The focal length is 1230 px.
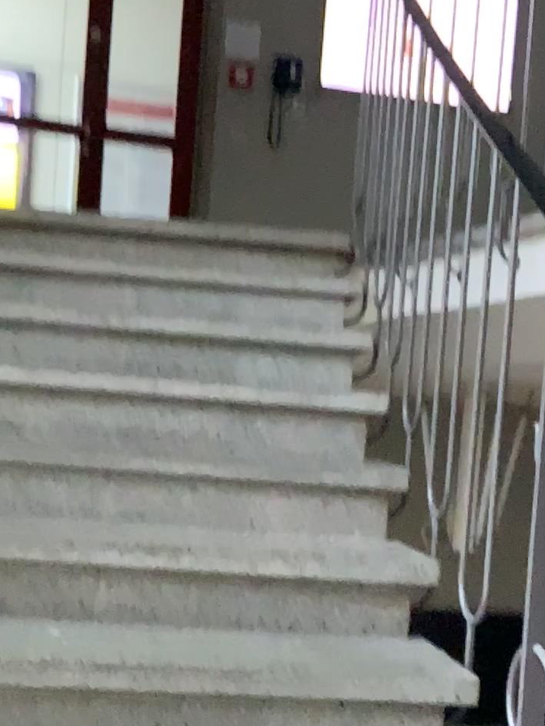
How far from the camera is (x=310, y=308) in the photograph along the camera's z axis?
3550 mm

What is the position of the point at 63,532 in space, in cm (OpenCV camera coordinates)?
(-41, 33, 239)

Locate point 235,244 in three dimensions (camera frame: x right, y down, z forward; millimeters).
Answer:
(-116, -367, 3890)

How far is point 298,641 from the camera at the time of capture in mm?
2182

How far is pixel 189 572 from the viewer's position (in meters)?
2.32

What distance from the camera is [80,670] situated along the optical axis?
1.98 metres

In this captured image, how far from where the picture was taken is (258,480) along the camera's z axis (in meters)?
2.64

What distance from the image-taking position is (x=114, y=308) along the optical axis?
11.3 feet

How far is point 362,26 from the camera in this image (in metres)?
4.05

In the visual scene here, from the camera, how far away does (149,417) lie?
2.86 metres

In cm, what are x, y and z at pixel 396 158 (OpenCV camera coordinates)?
(36, -59, 364)

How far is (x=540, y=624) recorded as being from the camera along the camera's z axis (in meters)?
1.87
